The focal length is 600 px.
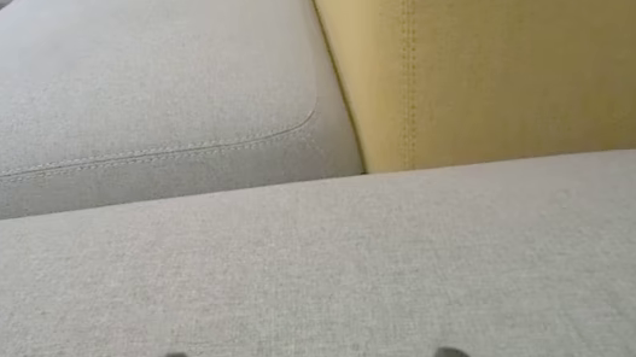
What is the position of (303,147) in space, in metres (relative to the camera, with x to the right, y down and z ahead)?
(-0.013, -0.026, 0.552)

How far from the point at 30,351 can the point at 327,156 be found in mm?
367

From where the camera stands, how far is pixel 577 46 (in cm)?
45.1

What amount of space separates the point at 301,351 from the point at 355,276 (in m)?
0.053

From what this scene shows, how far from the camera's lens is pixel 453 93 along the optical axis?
471 millimetres

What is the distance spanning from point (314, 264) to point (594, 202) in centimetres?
14.9

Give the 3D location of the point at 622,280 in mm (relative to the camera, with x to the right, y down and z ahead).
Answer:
(124, 41, 242)

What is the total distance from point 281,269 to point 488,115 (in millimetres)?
267

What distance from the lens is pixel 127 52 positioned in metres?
0.674

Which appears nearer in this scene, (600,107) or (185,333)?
(185,333)

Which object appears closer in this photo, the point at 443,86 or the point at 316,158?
the point at 443,86

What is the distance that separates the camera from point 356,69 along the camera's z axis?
1.896 feet

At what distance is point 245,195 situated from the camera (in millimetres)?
362

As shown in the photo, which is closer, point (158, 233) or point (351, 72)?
point (158, 233)

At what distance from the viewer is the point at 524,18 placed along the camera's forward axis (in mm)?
443

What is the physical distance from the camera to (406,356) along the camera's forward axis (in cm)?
20.8

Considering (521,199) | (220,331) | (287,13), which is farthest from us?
(287,13)

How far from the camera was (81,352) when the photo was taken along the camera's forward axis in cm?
22.5

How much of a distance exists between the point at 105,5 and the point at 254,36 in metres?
0.277

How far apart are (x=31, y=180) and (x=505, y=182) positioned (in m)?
0.397

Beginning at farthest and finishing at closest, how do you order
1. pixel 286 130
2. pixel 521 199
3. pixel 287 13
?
pixel 287 13
pixel 286 130
pixel 521 199

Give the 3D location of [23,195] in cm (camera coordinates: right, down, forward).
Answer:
(-25.7, 1.5, 52.3)

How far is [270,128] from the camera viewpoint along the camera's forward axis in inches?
21.69
